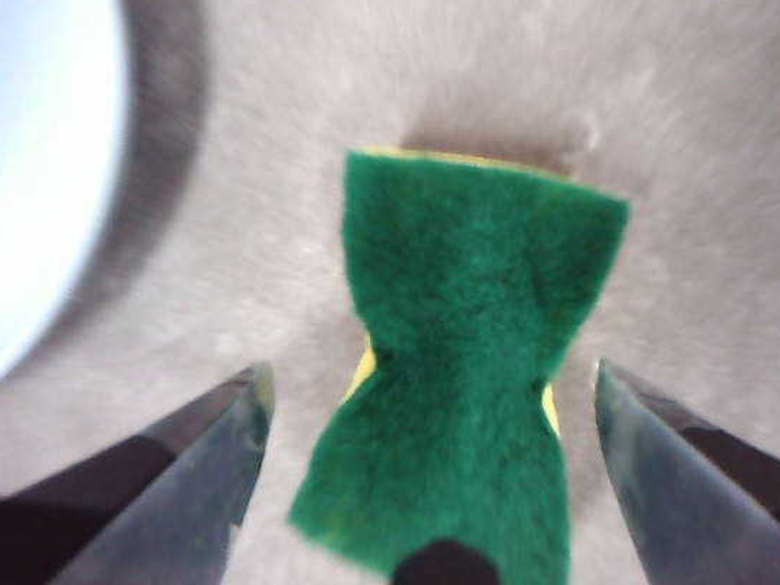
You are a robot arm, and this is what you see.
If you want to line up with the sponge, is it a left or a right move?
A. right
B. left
A. right
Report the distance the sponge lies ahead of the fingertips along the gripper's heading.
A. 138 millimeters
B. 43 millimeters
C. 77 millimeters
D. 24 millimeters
D. 24 millimeters
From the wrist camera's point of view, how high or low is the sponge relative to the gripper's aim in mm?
16 millimeters up.
